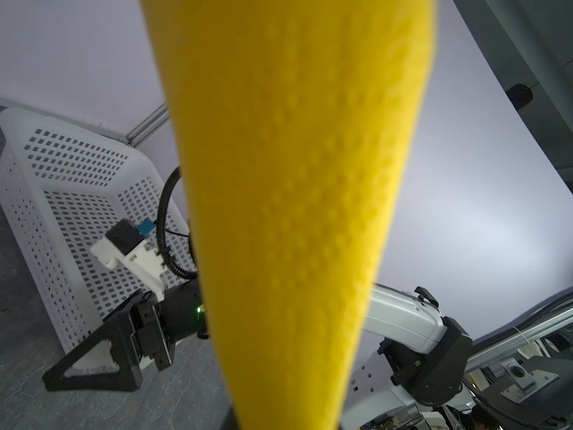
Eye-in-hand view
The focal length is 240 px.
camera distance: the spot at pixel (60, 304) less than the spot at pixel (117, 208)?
Yes
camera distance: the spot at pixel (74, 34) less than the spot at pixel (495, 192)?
Yes
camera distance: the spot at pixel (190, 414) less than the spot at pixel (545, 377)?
Yes
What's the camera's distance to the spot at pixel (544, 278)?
The camera is 25.8 inches from the spot at pixel (544, 278).
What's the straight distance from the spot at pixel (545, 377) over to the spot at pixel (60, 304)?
Approximately 39.0 inches.
